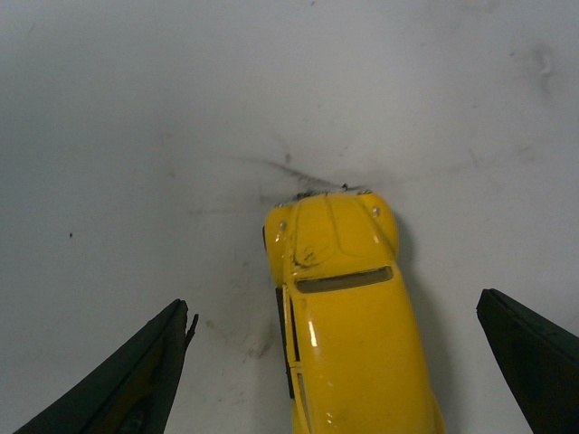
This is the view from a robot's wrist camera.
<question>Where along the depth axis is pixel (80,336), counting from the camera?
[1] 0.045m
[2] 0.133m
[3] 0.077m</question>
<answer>2</answer>
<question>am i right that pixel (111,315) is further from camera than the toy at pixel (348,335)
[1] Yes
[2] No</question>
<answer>1</answer>
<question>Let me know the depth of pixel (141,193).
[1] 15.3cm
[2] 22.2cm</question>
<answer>1</answer>
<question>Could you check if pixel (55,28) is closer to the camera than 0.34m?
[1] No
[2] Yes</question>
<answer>2</answer>
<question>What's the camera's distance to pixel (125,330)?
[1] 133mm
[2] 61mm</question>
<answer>1</answer>
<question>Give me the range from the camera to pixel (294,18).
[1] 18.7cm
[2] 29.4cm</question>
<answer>1</answer>
